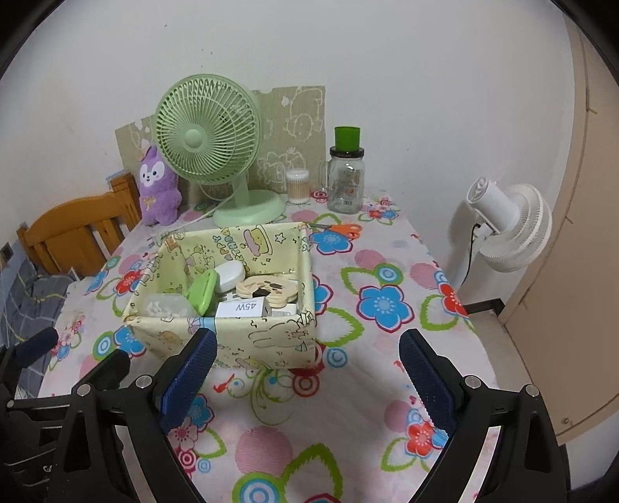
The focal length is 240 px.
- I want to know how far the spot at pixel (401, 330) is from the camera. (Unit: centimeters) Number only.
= 28.0
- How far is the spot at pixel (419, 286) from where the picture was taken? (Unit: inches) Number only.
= 13.4
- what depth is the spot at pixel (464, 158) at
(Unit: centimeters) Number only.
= 59.3
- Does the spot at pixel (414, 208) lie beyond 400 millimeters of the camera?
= yep
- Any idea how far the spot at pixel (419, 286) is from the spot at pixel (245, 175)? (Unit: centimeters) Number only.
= 41.2
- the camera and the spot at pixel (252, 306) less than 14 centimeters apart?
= nope
